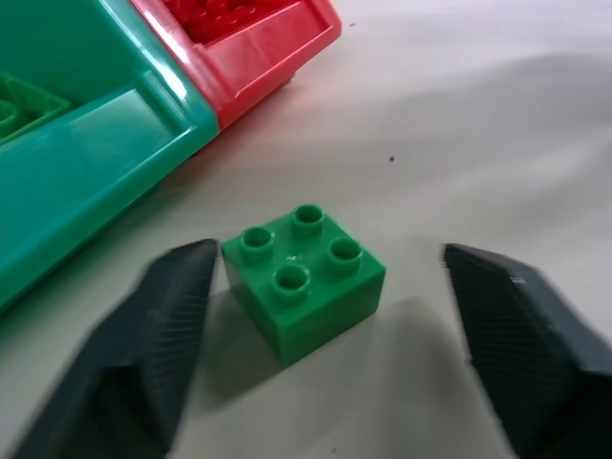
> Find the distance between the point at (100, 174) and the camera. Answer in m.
approximately 0.104 m
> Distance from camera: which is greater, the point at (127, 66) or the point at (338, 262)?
the point at (127, 66)
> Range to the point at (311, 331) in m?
approximately 0.097 m
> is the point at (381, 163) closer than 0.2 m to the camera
yes
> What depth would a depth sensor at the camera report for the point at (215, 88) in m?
approximately 0.136 m
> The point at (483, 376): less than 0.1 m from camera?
yes
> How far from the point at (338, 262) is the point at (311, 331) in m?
approximately 0.019 m
